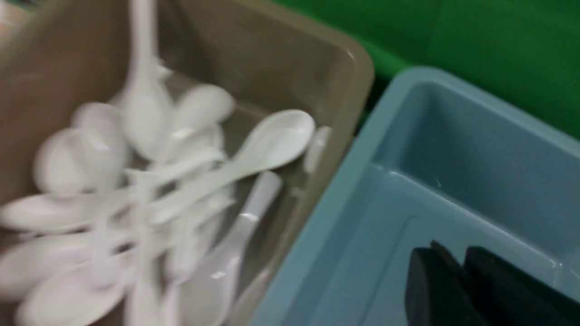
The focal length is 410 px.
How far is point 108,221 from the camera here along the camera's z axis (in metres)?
0.284

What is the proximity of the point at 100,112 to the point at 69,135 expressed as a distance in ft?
0.092

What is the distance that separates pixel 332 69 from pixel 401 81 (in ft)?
0.170

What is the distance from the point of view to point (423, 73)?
28.2 centimetres

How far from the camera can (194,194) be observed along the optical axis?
0.297 m

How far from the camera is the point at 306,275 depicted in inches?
9.13

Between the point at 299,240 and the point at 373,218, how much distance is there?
0.435 ft

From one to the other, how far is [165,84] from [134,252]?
0.157 meters

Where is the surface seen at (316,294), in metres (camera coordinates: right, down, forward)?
(0.014, 0.094, 0.312)

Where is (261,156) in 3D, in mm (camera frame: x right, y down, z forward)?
(-30, -11, 334)

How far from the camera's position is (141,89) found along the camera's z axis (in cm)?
32.3

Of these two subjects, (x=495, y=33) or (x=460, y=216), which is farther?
(x=460, y=216)

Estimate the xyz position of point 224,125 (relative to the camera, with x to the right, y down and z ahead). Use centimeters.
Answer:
(-6.4, -3.9, 35.7)

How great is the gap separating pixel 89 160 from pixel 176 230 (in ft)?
0.283

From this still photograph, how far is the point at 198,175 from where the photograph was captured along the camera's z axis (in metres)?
0.312

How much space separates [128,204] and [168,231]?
1.31 inches

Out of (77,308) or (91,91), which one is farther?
(91,91)

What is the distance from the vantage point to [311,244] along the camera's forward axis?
0.236 meters

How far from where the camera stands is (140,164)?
32.5 centimetres

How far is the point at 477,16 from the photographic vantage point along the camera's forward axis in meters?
0.268

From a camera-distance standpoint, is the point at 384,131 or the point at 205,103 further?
the point at 205,103
